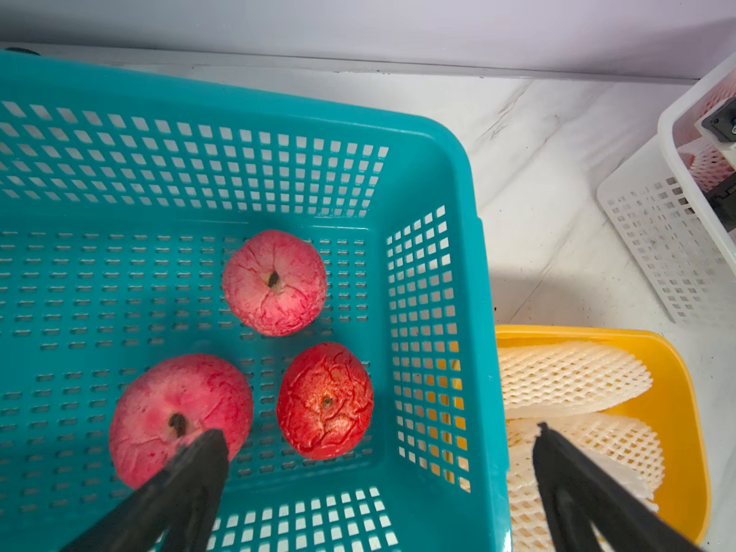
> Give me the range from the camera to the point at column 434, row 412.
~210mm
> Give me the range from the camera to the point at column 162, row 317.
~237mm
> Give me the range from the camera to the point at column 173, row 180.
~215mm
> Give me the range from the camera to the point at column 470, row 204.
~193mm
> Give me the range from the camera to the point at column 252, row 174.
~216mm
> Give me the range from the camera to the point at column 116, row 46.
~278mm
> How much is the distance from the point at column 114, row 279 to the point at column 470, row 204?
~254mm
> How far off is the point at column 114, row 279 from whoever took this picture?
~234mm
